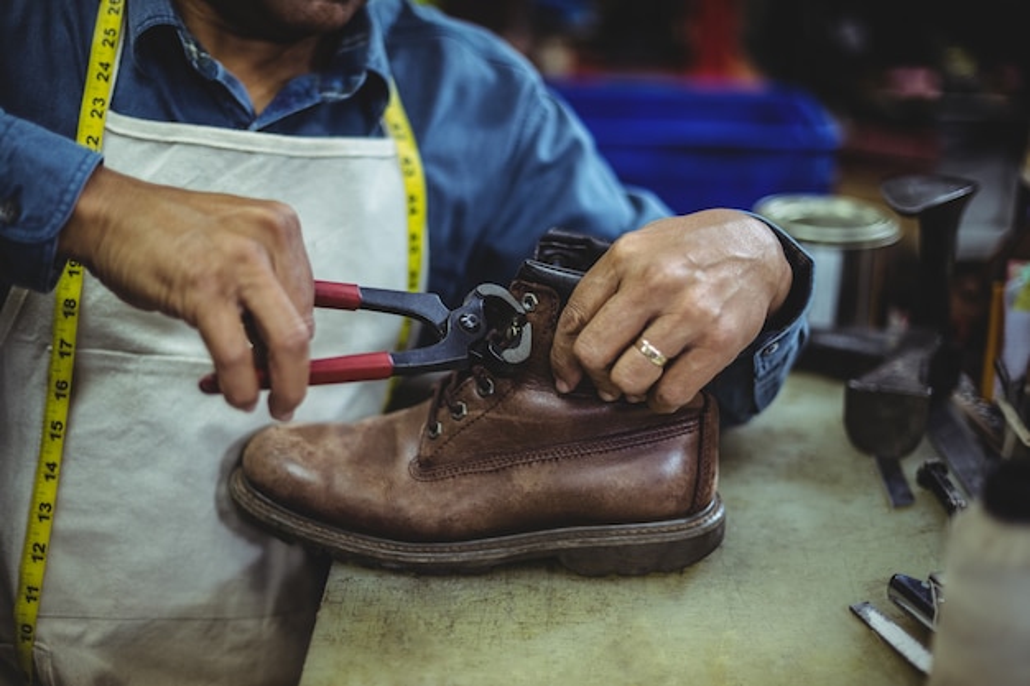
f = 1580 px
Give the true size of the red-handled pliers along its longest axis. Round it. Don't use digits. -> twenty-one centimetres
Give the true size of the brown leather boot along its longest axis. Round it. Don't use digits. -> thirty-one centimetres
Width across the red-handled pliers, please. Round it. Don't use digits. -> five centimetres
Depth of the red-handled pliers from the viewer? Round it. Don't use digits. -> one hundred centimetres
Guess how far the brown leather boot is from the lens. Round it. Don't use digits. -> one hundred three centimetres
